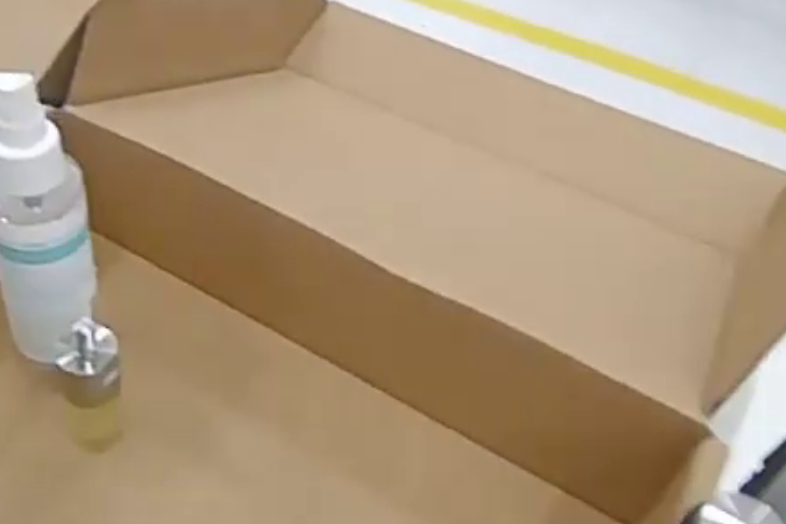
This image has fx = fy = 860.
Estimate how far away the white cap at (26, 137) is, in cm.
32.2
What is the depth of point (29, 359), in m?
0.392
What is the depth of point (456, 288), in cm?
34.9
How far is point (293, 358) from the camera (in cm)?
40.2
